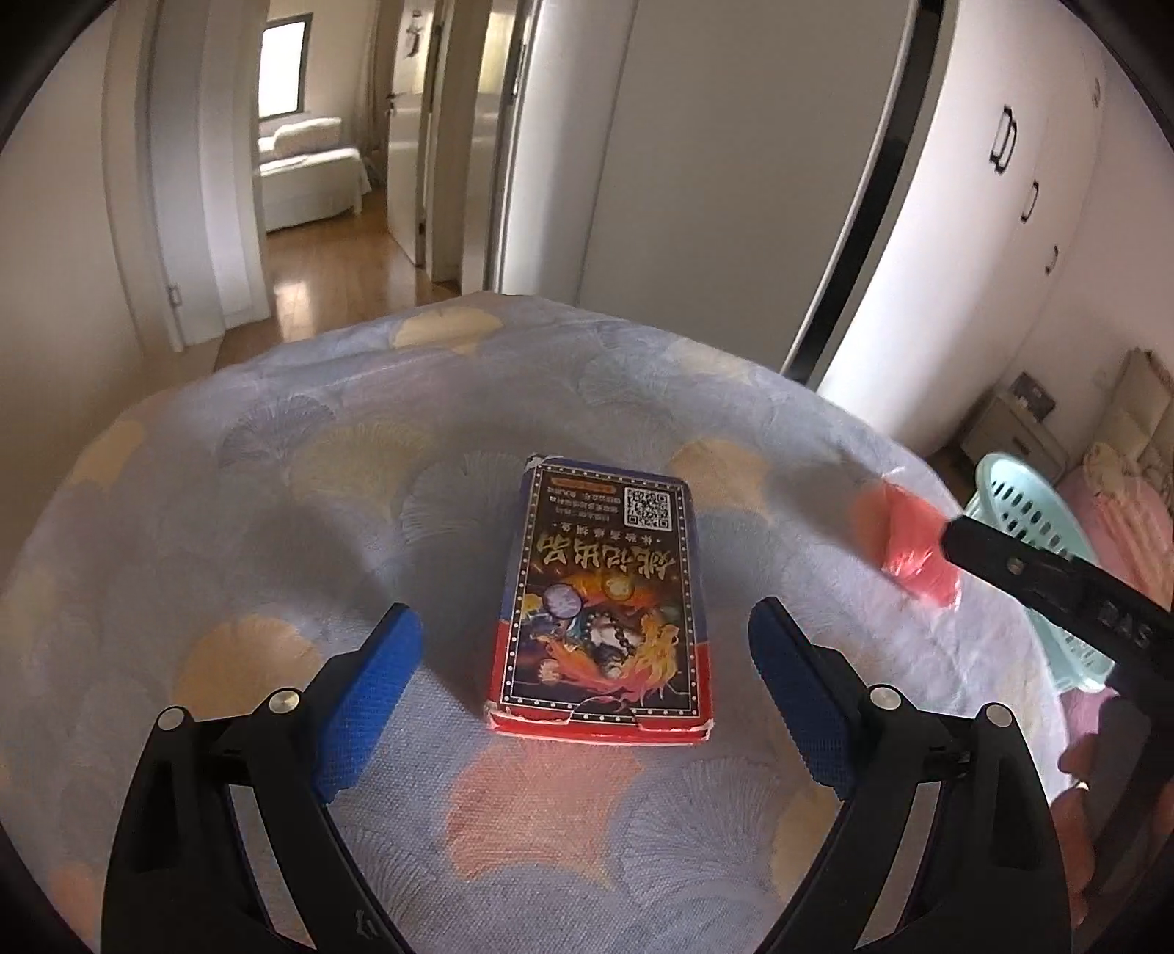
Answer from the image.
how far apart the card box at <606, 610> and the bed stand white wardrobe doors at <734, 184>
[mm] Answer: Best guess: 617 millimetres.
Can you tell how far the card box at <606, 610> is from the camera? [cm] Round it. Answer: About 12 centimetres from the camera.
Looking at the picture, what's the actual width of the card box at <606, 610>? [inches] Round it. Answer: 2 inches wide.
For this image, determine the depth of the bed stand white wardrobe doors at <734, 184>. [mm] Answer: Depth: 495 millimetres.
